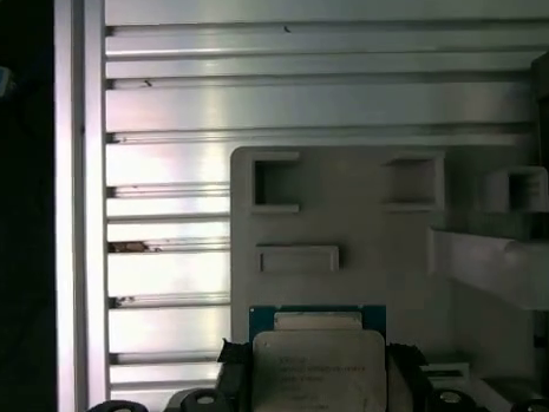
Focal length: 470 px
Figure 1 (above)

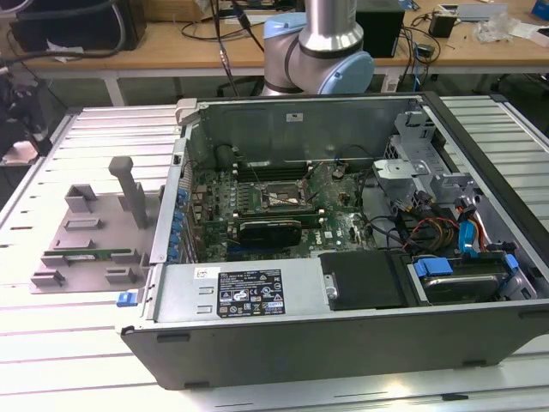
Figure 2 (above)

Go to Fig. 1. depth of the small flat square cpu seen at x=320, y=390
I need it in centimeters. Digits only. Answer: 15.2
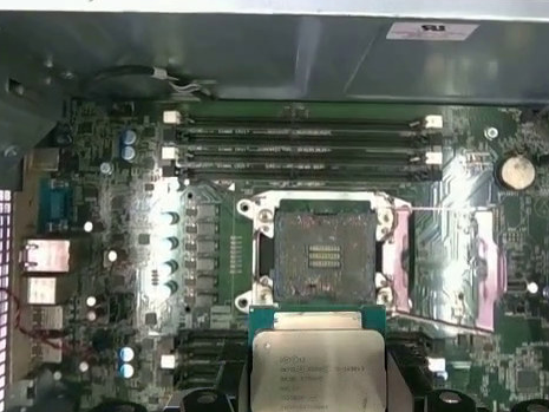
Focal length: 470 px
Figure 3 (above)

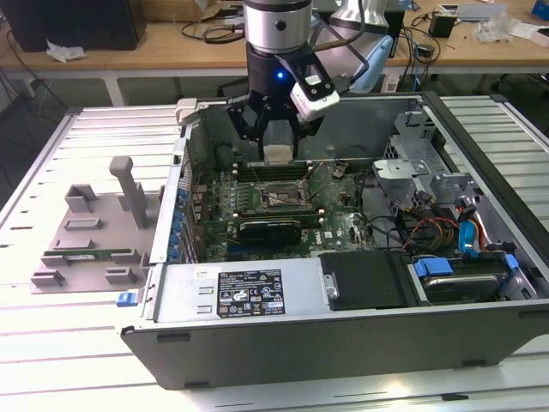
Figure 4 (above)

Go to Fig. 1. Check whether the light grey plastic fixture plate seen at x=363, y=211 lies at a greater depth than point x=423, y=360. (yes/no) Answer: Yes.
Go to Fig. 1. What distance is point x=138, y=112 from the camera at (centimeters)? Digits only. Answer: 34.1
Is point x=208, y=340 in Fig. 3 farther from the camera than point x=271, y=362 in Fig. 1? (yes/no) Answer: Yes.
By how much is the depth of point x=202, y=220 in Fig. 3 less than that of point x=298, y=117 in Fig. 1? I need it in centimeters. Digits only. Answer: 6.3
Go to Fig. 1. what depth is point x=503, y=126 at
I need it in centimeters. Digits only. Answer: 34.0
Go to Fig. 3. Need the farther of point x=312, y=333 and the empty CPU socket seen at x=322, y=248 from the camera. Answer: empty CPU socket seen at x=322, y=248
